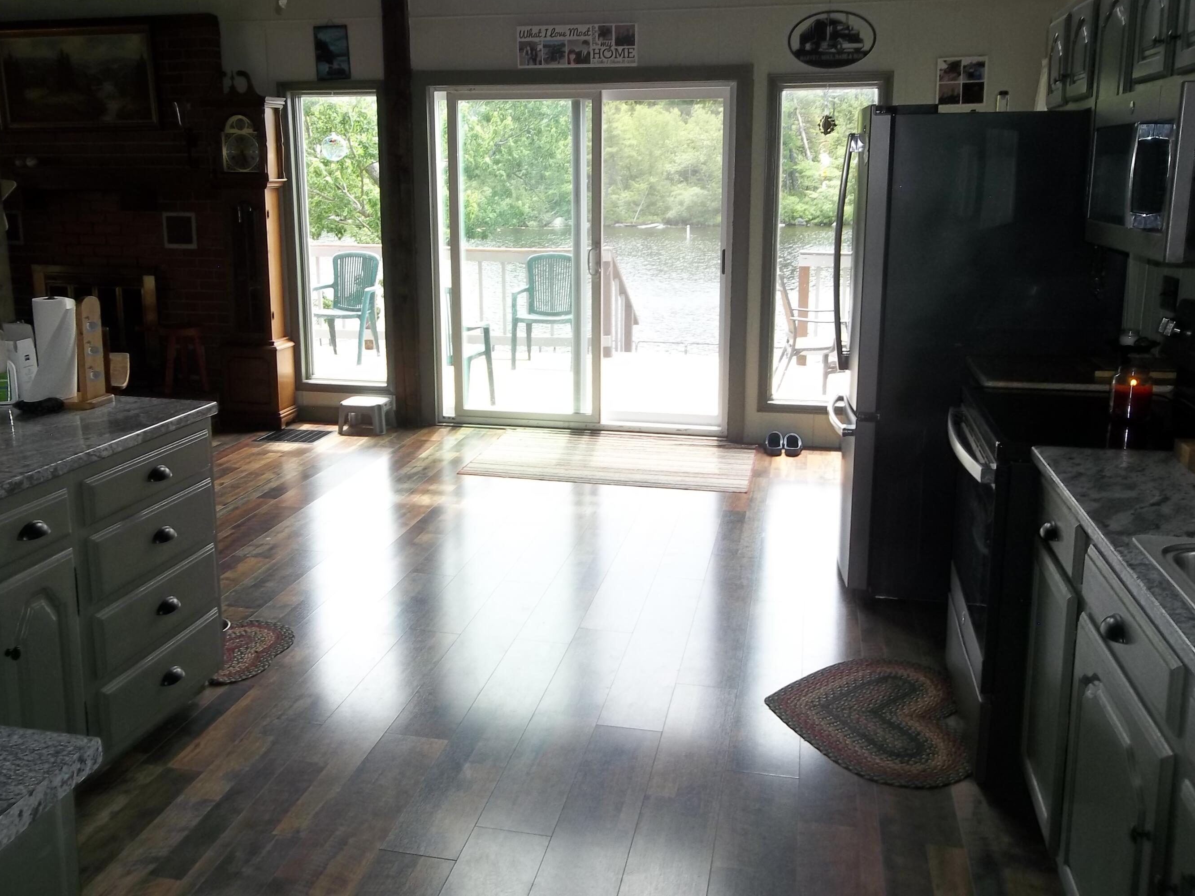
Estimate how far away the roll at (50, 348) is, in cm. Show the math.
Edges: (58, 296), (50, 397)
True span ~ 30.1 cm
Span in pixels = sqrt((58 - 50)**2 + (397 - 296)**2) = 101 px
Focal length ~ 1050 px
Depth = focal length * true span / span in pixels = 1050 * 30.1 / 101 = 312.9 cm
